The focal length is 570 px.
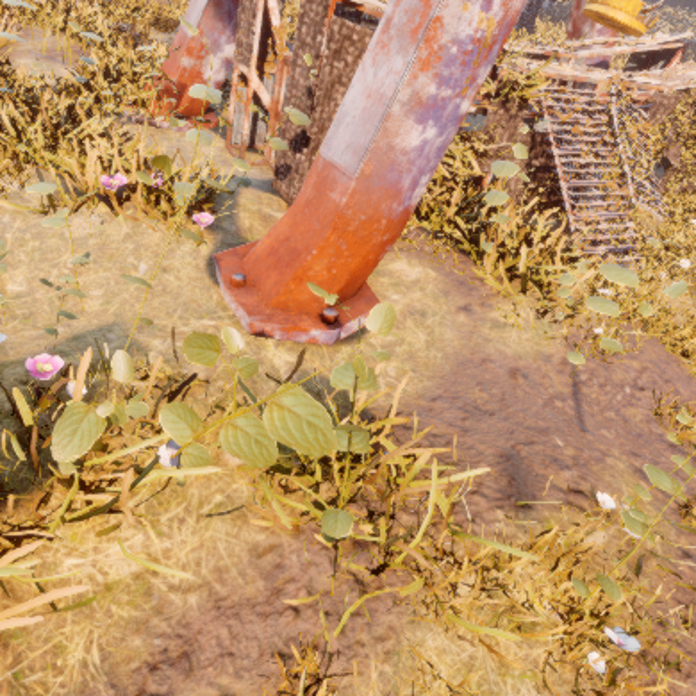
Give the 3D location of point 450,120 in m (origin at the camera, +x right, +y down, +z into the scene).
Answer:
(1.40, -3.13, 7.58)

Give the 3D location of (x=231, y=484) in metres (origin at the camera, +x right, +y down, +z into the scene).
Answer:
(-1.16, 1.31, 5.74)

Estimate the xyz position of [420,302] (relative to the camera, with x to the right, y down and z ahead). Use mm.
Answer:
(1188, -795, 9547)

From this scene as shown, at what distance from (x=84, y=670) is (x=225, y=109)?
13.7m

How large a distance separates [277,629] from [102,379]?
303 centimetres

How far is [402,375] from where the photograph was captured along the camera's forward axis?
26.9 ft

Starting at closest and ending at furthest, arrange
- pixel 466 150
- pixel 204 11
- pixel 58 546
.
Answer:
pixel 58 546 < pixel 466 150 < pixel 204 11

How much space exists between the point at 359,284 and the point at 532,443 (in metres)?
3.27

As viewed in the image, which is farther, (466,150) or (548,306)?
(466,150)

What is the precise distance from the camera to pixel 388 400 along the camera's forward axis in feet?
25.4

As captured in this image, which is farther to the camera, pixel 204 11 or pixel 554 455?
pixel 204 11

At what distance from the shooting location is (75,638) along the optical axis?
15.5 feet

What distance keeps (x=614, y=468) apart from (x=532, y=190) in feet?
26.4

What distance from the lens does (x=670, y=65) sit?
17.3 m

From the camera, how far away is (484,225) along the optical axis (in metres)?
10.8

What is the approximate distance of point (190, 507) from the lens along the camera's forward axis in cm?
555

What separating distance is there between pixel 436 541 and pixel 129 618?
2.74 meters

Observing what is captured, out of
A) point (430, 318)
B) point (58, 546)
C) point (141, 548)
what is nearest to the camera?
point (58, 546)

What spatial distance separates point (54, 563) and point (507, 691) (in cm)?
377

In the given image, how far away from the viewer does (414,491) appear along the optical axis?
17.2ft

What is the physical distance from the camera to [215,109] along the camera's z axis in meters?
14.4

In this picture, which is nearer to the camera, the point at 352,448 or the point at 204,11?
the point at 352,448

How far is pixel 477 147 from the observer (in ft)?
35.1
